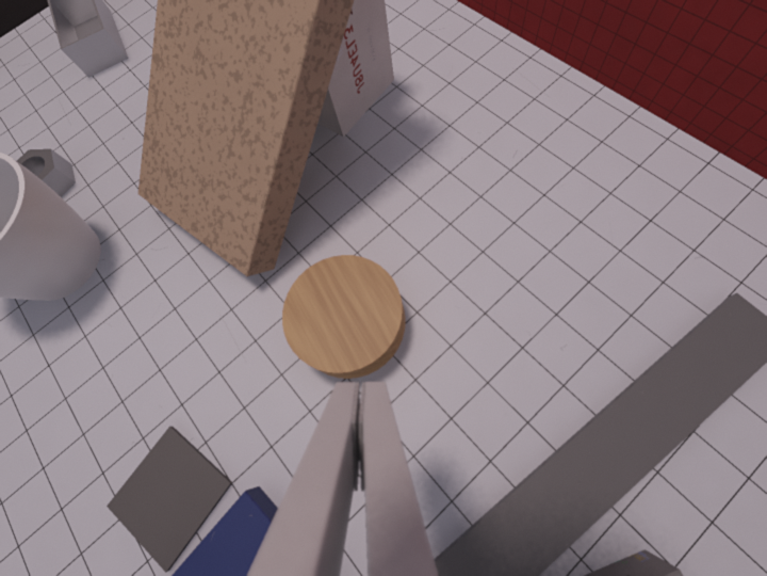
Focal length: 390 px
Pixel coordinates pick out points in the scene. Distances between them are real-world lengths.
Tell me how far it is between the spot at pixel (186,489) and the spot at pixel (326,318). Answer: 11.0 cm
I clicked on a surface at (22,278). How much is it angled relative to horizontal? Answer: 80 deg
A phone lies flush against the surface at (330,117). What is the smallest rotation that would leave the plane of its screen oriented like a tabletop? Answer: 90 deg
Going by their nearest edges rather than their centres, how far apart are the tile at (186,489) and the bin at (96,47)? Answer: 29.8 cm
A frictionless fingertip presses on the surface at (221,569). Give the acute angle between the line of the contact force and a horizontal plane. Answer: 90 deg
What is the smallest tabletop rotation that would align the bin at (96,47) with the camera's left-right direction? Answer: 62 deg
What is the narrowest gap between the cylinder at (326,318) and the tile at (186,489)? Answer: 6.9 cm
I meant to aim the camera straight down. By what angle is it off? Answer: 21 deg
